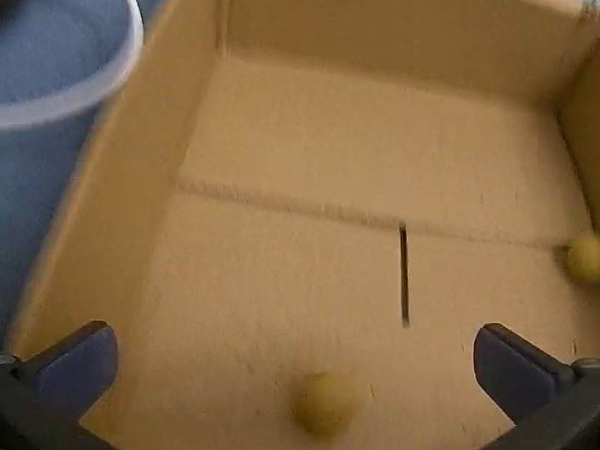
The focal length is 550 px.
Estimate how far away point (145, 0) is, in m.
0.265
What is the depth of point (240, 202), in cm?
31.0
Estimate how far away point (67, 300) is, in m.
0.165
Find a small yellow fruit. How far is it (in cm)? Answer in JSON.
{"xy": [323, 406], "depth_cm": 22.4}
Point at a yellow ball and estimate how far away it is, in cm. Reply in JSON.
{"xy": [590, 263], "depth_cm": 28.7}
